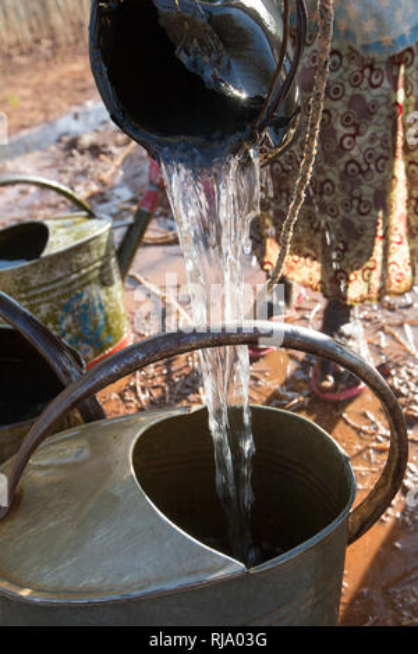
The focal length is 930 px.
- Between the watering can rim at 332,523 and point 64,487, how far is it?
- ~24.5 cm
- Checking: how far is the watering can rim at 332,523 from my camera right now?
- ~81.5 cm
- Give an estimate of the distance between point 269,420 and point 80,464.
- ~20.9 cm
